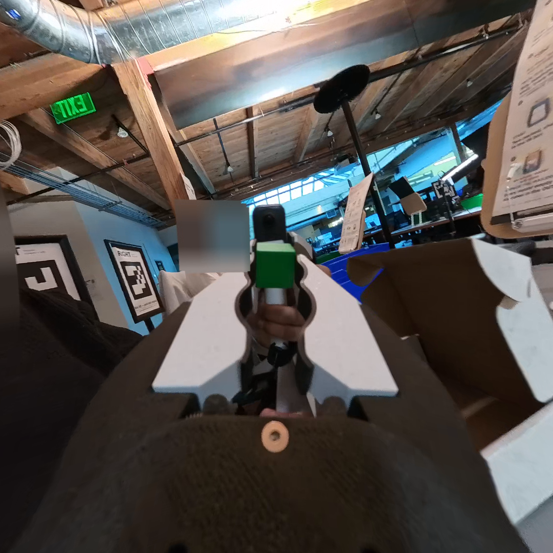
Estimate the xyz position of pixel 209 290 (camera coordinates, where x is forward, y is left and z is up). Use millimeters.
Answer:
(100, 29, -6)

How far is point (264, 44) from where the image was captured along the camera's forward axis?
2118mm

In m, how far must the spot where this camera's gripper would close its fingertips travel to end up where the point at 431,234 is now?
3.14

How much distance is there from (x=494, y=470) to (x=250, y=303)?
18.6cm

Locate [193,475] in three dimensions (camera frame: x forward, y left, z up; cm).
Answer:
(4.4, 1.6, -3.8)

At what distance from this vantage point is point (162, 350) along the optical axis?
0.07 meters

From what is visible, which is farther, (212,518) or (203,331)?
(203,331)

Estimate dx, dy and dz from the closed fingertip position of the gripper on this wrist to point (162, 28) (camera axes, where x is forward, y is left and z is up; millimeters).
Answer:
(1423, 772, 1673)

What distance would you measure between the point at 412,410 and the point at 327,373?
0.073ft

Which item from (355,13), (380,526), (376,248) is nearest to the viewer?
(380,526)

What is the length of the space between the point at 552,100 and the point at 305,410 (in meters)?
0.54

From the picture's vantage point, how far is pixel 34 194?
10.376 feet

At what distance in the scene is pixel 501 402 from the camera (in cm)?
23.0

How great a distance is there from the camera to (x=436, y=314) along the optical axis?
0.840 ft

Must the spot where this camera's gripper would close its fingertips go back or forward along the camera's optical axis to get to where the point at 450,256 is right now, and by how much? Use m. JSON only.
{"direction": "forward", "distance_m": 0.030}

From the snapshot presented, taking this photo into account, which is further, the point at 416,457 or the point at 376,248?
the point at 376,248

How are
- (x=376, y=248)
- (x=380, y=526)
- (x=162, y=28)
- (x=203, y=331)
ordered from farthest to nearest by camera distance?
1. (x=162, y=28)
2. (x=376, y=248)
3. (x=203, y=331)
4. (x=380, y=526)

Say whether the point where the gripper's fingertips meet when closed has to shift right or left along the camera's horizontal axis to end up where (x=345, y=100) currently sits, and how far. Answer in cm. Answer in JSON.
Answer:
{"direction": "right", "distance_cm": 49.4}

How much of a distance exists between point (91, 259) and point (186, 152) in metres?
2.29

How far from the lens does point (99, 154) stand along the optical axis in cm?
339.5

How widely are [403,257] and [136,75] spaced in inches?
102.43

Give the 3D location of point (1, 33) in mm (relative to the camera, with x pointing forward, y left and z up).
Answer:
(1594, 1893, 1667)

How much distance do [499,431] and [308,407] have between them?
0.22m

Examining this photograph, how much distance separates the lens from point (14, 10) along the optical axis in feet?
3.85

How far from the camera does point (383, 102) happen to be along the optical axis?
493.9 cm

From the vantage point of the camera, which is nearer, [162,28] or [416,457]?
[416,457]

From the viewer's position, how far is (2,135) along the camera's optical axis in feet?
8.11
